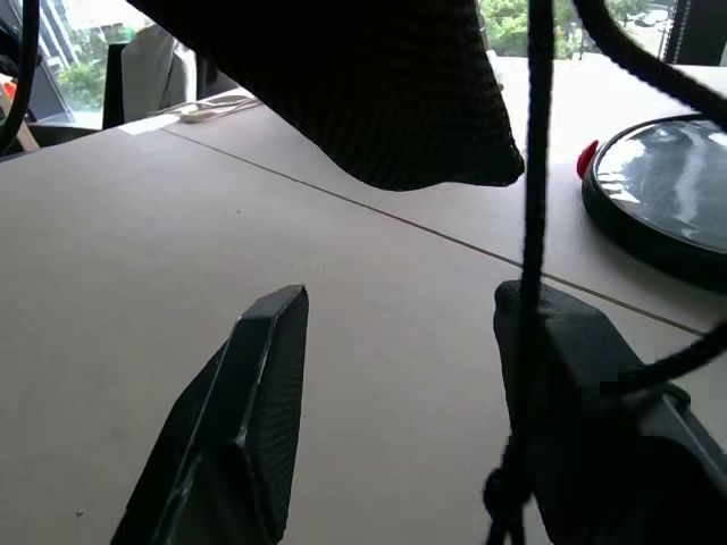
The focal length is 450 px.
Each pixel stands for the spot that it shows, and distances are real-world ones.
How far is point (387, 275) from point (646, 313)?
0.373 feet

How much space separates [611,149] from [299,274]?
217mm

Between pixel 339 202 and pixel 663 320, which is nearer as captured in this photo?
pixel 663 320

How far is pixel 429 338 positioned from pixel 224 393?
129 mm

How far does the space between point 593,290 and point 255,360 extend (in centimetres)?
18.0

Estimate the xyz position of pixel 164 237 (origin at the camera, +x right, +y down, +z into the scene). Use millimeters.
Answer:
(-130, -23, 300)

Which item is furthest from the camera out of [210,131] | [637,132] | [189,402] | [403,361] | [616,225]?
[210,131]

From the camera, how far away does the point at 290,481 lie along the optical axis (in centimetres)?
7.5

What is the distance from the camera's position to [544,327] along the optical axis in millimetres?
70

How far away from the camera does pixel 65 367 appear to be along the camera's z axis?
0.202 metres

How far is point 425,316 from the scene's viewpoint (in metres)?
0.195

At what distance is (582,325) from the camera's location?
0.228 feet

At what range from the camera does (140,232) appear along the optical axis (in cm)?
31.3

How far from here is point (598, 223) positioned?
0.813 feet

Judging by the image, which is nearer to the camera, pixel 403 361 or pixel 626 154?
pixel 403 361

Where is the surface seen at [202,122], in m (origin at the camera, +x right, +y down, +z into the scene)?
(-0.198, -0.191, 0.572)

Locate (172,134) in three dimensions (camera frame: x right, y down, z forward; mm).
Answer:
(-226, -167, 544)

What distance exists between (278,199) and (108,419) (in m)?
0.193

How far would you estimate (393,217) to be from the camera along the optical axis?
0.277 meters

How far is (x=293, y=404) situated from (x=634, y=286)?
0.183 m

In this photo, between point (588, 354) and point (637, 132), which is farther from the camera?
point (637, 132)

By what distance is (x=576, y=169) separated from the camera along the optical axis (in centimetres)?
30.9

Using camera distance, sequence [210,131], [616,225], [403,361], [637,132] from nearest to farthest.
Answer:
[403,361] → [616,225] → [637,132] → [210,131]
